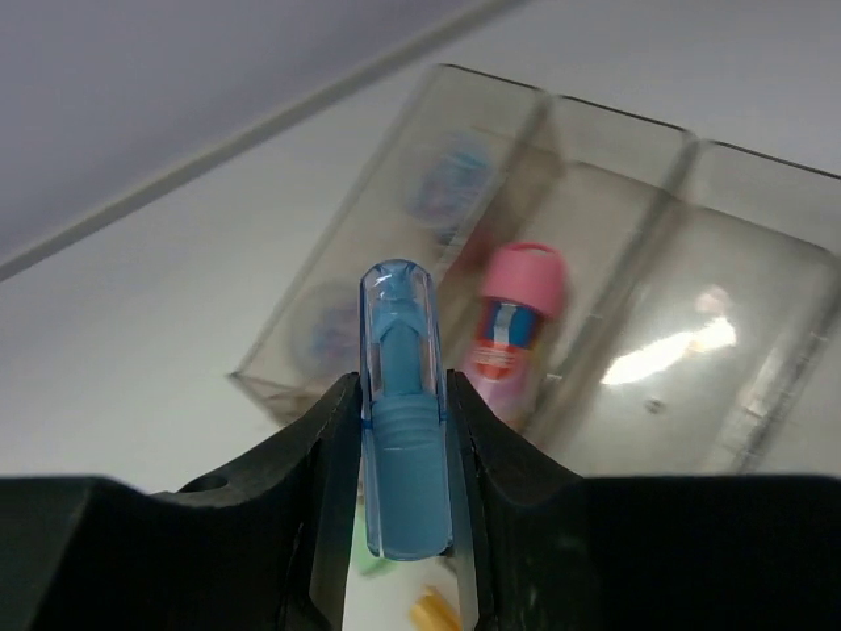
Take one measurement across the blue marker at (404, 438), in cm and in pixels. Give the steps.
Actual span ≈ 8.1 cm
Endpoints: (398, 260), (409, 558)
Span in the image = √((409 - 398)² + (558 - 260)²) = 298 px
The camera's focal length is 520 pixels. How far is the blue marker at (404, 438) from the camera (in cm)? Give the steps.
Depth = focal length × actual span / span in the image = 520 × 8.1 / 298 = 14.1 cm
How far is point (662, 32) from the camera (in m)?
0.333
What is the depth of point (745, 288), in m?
0.268
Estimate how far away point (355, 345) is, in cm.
28.2
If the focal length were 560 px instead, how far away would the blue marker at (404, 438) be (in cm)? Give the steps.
Depth = focal length × actual span / span in the image = 560 × 8.1 / 298 = 15.2 cm
